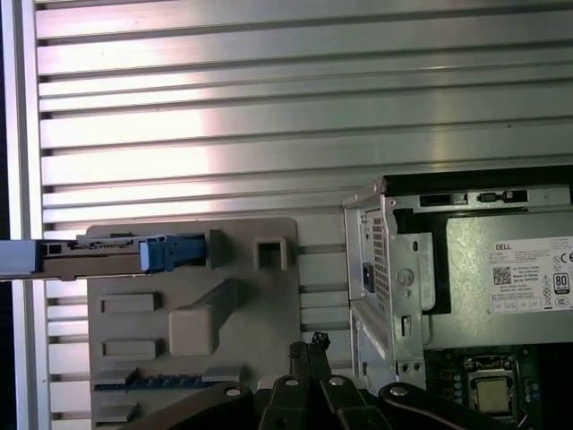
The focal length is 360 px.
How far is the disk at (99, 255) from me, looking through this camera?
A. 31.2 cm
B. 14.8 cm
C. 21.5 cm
C
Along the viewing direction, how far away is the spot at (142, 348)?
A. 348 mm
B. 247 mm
A
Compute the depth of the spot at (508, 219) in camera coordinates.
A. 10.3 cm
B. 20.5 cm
B
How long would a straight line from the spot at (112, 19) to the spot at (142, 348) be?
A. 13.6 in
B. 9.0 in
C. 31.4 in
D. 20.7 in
A
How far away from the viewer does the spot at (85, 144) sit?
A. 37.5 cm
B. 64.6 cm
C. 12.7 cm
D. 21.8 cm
A
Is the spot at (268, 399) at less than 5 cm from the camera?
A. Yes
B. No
B
